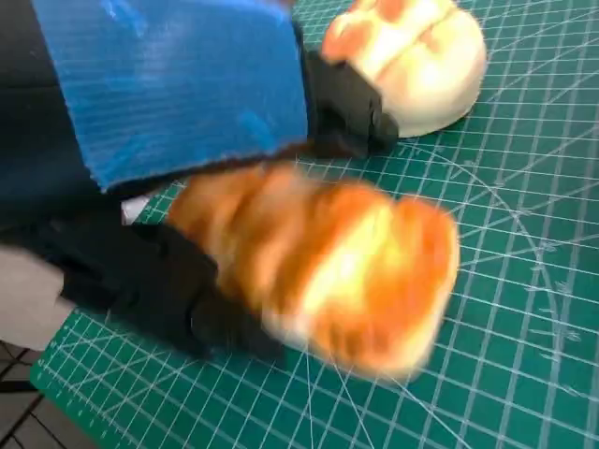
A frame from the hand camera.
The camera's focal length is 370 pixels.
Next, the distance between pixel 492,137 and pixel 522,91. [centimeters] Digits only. 3.0
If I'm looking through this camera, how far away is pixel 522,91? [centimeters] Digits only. 16.5
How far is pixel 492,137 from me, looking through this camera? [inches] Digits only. 6.2
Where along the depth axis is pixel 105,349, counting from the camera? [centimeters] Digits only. 17.5
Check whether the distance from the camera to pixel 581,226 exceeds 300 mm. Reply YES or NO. NO
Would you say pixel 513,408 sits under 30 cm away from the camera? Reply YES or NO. YES
